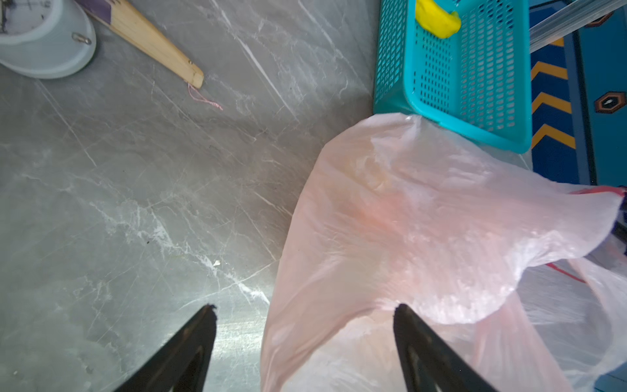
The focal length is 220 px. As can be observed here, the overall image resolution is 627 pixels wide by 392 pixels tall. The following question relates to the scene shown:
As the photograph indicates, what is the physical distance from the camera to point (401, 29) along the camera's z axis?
0.959 ft

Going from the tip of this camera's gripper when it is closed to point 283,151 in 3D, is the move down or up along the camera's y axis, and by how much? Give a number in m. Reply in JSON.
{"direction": "up", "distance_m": 0.104}

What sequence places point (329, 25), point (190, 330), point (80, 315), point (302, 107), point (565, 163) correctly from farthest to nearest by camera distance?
point (565, 163) → point (329, 25) → point (302, 107) → point (80, 315) → point (190, 330)

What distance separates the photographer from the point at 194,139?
0.873ft

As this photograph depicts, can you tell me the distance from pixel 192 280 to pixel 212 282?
0.83 inches

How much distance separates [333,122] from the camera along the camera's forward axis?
339 mm

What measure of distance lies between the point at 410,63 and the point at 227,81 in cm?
22.8

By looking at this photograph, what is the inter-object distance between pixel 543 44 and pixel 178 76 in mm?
884

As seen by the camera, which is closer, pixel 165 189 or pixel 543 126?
pixel 165 189

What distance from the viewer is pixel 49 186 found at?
216 millimetres

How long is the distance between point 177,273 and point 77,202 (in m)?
0.118

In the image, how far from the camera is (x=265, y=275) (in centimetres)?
28.3

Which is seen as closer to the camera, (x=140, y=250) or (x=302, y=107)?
(x=140, y=250)

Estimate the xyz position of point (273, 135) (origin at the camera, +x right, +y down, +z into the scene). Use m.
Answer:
(-0.044, -0.074, 0.303)

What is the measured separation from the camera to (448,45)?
1.480ft

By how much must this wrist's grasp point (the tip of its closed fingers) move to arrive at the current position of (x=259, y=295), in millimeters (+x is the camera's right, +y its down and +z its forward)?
(-59, 71, 184)

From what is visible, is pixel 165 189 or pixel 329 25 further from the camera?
pixel 329 25

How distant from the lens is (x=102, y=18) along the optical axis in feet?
0.770

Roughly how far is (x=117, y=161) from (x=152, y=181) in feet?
0.123

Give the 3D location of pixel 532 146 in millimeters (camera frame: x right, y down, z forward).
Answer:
(624, -116, 603)

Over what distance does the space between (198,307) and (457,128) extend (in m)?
0.382

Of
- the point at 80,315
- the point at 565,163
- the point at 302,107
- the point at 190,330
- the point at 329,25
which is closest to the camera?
the point at 190,330

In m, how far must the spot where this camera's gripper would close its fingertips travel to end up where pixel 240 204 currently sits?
0.206

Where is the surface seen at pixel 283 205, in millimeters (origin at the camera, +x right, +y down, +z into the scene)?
(-31, 17, 300)

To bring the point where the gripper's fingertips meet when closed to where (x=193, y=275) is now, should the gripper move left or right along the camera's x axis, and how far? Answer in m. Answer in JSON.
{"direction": "left", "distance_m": 0.129}

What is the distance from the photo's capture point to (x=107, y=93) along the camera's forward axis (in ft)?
0.783

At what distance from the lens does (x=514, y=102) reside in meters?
0.362
